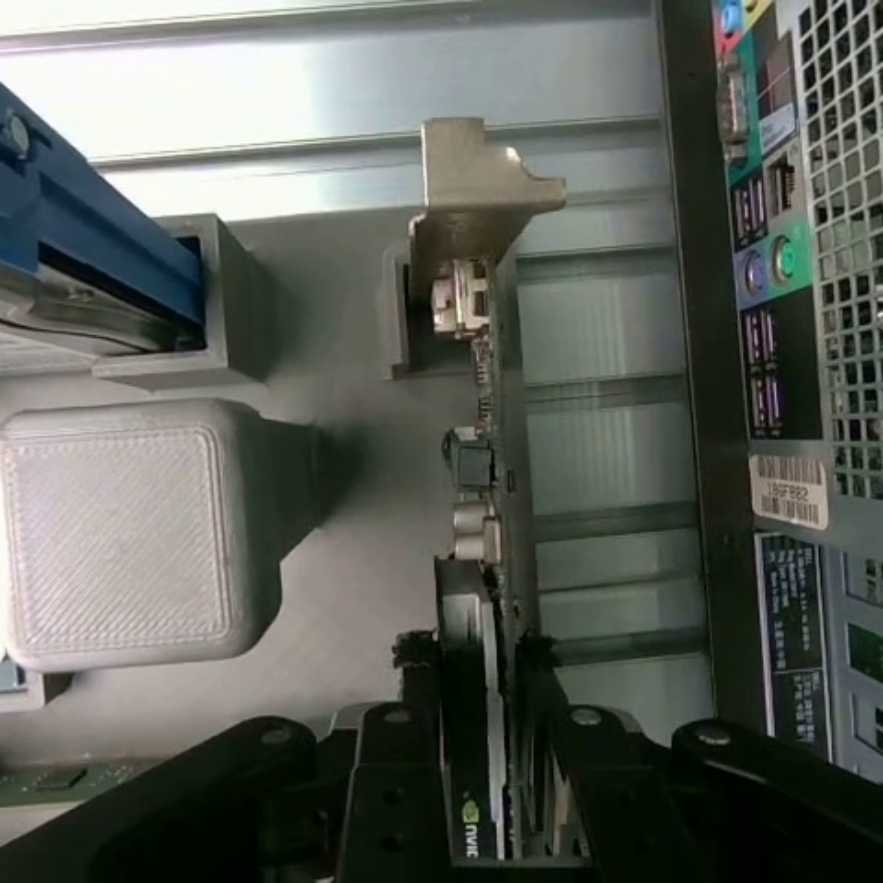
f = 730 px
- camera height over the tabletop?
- ~8.5 inches
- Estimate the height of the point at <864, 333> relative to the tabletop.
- ~2.6 inches
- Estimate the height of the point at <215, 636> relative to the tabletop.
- ~5.5 inches
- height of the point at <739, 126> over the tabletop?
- ~1.1 inches
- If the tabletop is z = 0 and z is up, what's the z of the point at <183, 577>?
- ~5.5 inches
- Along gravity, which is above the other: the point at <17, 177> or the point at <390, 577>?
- The point at <17, 177>
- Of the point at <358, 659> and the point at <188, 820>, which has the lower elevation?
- The point at <358, 659>
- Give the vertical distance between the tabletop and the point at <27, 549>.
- ~5.5 inches
